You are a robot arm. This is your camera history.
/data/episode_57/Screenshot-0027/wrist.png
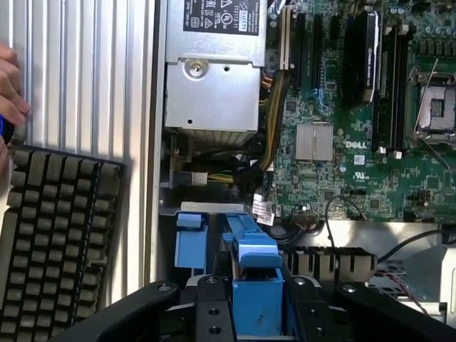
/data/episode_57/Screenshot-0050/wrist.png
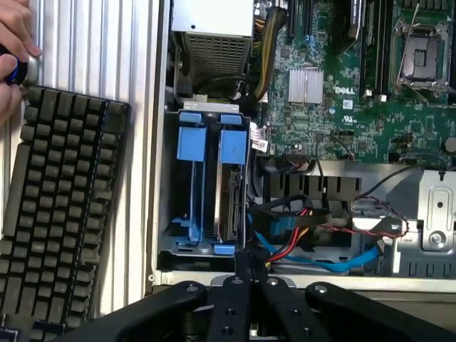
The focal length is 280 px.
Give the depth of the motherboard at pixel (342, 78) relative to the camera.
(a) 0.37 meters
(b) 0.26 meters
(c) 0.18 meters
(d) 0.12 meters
a
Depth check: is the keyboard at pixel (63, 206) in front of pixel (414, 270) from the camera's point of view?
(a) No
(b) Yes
a
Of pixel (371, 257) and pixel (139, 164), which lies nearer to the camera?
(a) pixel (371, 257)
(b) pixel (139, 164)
a
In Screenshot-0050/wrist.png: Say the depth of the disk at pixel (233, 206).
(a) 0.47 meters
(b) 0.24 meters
b
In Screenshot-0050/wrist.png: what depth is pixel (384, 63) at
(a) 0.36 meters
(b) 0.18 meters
a
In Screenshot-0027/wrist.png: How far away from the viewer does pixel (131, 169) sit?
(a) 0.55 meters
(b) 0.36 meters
b
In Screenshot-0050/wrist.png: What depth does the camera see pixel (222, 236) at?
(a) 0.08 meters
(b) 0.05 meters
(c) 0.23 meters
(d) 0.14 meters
c
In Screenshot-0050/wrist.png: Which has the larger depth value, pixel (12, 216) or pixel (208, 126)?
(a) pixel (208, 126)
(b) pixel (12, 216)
b
